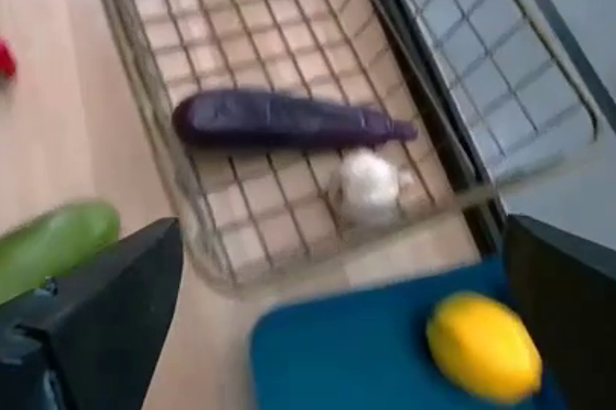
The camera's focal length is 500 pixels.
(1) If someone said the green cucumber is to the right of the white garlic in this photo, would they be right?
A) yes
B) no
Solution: B) no
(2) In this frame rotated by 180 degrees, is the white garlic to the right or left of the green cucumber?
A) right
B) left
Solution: B) left
